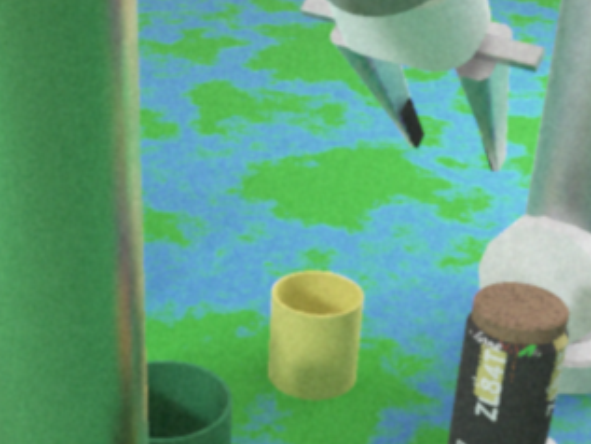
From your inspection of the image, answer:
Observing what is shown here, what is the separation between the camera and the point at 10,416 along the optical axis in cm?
34.1

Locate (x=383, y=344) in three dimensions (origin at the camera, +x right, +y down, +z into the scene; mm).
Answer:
(80, 112, 962)

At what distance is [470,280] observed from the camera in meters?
1.08

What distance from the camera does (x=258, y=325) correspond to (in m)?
0.98

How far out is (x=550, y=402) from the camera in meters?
0.74

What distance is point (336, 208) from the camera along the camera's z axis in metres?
1.22

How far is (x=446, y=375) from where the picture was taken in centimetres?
92.0

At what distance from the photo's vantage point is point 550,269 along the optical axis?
2.846ft

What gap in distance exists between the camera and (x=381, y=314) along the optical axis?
3.312 ft

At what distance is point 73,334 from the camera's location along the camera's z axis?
1.087ft
